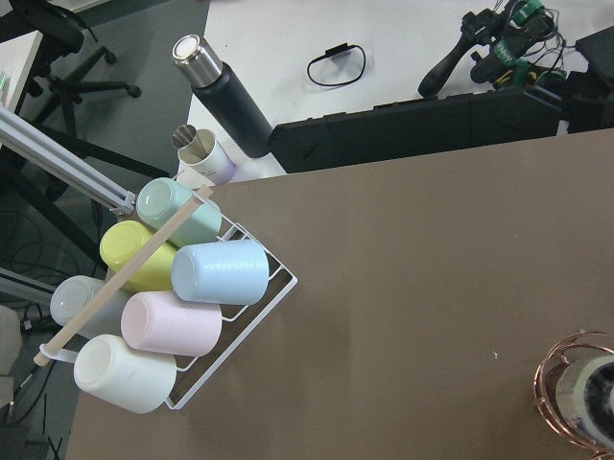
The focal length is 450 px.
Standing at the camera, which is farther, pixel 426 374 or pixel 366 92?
pixel 366 92

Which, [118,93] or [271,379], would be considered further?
[118,93]

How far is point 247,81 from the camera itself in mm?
913

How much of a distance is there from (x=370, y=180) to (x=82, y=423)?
516 millimetres

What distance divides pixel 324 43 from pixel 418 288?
22.65 inches

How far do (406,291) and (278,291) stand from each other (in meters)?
0.164

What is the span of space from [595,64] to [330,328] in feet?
1.482

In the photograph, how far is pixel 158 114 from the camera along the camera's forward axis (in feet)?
7.084

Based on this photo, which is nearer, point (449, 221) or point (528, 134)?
point (449, 221)

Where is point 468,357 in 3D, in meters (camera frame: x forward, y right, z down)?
(0.476, 0.172, 0.134)

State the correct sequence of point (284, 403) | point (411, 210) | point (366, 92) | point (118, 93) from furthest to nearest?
point (118, 93) > point (366, 92) > point (411, 210) > point (284, 403)

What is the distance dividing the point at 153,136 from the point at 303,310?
5.891 feet

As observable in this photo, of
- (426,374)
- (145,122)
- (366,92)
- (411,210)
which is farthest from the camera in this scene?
(145,122)

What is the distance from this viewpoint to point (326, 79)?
0.842 m

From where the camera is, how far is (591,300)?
0.458m

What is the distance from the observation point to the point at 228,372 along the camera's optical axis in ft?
1.853

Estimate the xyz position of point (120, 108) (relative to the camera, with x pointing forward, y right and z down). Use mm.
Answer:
(2285, -958, -635)

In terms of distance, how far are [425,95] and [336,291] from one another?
14.93 inches

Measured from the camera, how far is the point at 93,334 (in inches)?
20.25

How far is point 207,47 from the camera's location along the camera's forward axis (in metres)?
0.637

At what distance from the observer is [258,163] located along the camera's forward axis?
32.10 inches

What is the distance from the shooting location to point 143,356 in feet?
1.517

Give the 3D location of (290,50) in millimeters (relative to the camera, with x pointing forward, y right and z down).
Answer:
(907, -35, -371)
